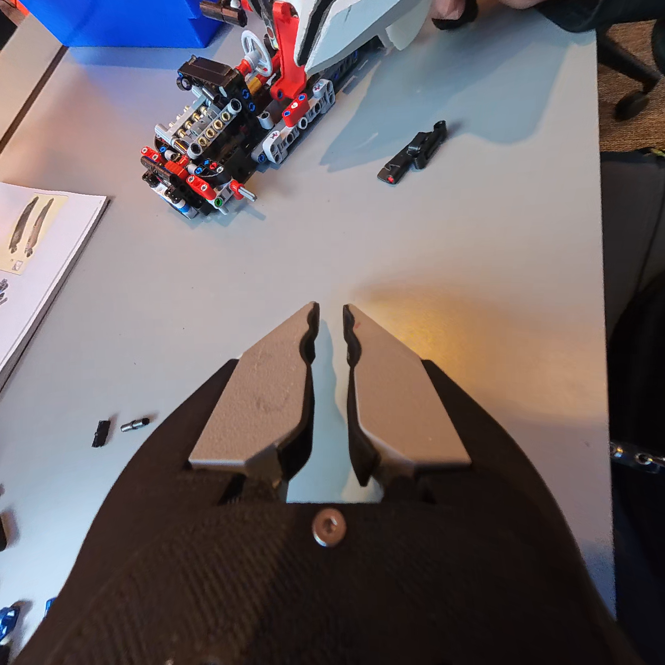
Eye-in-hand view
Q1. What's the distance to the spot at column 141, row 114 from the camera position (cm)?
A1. 28.2

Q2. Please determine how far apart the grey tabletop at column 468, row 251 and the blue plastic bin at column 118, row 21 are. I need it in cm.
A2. 44.9

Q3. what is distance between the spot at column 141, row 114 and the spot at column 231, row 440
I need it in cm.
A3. 36.6

